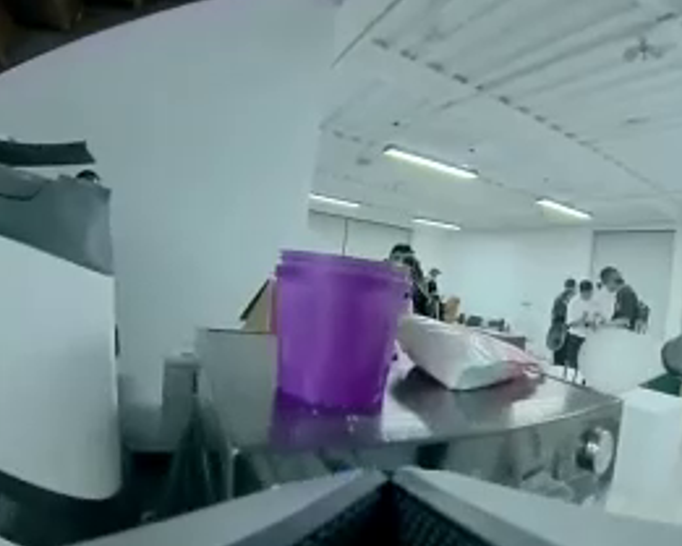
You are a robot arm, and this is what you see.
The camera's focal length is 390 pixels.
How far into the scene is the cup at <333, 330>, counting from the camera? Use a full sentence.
The estimated depth of the cup at <333, 330> from the camera is 0.422 metres.
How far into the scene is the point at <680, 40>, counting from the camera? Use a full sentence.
The estimated depth of the point at <680, 40> from the camera is 1.402 metres.
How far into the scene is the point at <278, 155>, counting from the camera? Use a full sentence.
The estimated depth of the point at <278, 155> from the camera is 1.777 metres.
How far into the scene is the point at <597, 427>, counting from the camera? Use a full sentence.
The estimated depth of the point at <597, 427> from the camera is 0.471 metres.
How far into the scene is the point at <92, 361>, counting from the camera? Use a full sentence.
The estimated depth of the point at <92, 361> from the camera is 0.426 metres.
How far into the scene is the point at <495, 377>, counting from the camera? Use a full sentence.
The estimated depth of the point at <495, 377> from the camera is 0.559 metres.
